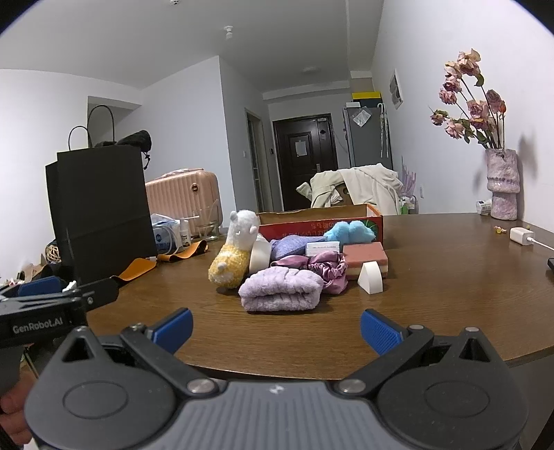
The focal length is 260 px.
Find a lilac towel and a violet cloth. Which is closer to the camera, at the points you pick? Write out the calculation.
Lilac towel: at (276, 288), depth ≈ 31.1 cm
Violet cloth: at (329, 264), depth ≈ 37.0 cm
Comparison: 31.1 < 37.0
Closer: lilac towel
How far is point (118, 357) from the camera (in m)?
0.07
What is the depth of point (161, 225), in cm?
77.4
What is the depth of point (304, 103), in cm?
453.0
